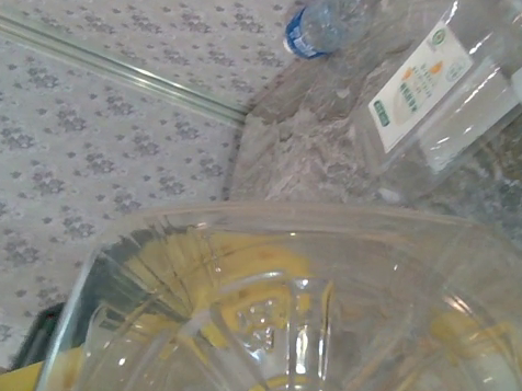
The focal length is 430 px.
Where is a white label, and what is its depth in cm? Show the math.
Pixel: (437, 65)
Endpoints: (377, 127), (458, 41)
Span in the image = sqrt((458 - 377)^2 + (127 - 41)^2) = 118 px
True span: about 8.4 cm
Distance from the camera = focal length * true span / span in the image = 430 * 8.4 / 118 = 30.6 cm
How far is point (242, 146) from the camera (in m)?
0.799
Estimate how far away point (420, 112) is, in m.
0.300
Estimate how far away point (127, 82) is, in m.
0.796
